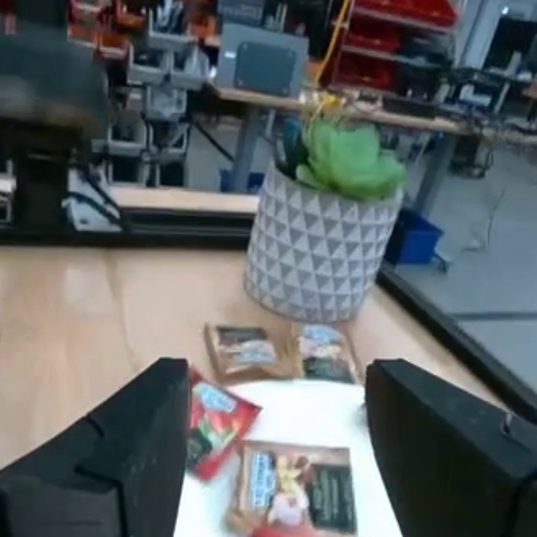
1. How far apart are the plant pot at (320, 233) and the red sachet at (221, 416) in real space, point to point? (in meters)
around 0.188 m
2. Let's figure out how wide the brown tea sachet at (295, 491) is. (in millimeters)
around 71 mm
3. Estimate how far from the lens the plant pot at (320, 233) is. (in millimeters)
around 458 mm
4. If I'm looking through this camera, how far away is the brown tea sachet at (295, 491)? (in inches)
around 12.1 in
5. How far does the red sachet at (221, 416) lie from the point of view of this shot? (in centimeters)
around 35.4 cm
